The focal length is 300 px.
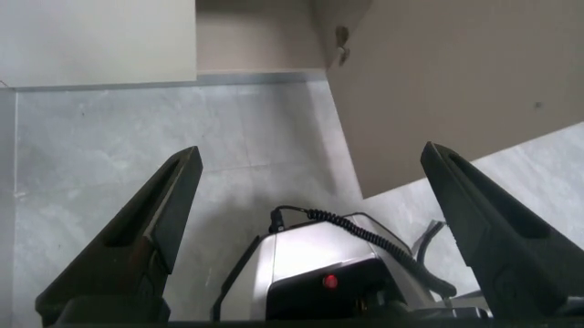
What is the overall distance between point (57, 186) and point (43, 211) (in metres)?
0.066

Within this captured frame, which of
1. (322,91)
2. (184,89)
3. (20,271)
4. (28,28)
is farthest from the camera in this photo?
(322,91)

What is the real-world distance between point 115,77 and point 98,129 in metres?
0.167

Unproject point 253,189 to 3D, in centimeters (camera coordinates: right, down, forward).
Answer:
(-11.4, 6.2, 86.7)

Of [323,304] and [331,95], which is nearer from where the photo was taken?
[323,304]

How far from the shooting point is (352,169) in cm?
97.3

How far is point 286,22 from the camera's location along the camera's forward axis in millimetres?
919

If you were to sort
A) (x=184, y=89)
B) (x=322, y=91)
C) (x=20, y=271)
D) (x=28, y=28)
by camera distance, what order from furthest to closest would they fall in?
(x=322, y=91)
(x=184, y=89)
(x=20, y=271)
(x=28, y=28)

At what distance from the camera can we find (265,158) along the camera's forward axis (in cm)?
90.0

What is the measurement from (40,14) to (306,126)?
67.8cm

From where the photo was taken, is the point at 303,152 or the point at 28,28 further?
the point at 303,152

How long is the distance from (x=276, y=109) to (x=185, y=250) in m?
0.493

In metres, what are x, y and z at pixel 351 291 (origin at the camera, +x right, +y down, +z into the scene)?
(0.117, 0.244, 0.585)

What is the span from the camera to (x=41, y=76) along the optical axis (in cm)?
64.4

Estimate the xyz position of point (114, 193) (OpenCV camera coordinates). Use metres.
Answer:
(-0.461, 0.067, 0.762)

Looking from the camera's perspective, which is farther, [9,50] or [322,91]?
[322,91]

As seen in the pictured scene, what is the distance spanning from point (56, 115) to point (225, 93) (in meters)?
0.446

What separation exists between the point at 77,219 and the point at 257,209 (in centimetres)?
45.3

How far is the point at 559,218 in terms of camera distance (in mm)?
1156

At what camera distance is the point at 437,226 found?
0.970 m

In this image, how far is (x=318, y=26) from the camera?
0.956 metres

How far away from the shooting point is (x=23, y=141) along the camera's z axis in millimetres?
721

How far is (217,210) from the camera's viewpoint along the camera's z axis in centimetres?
82.5
